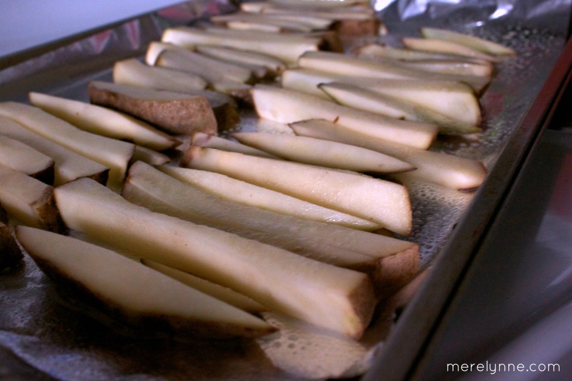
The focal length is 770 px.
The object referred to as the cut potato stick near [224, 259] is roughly 9.5 cm long.
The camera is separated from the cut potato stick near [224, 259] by 21.5 cm.
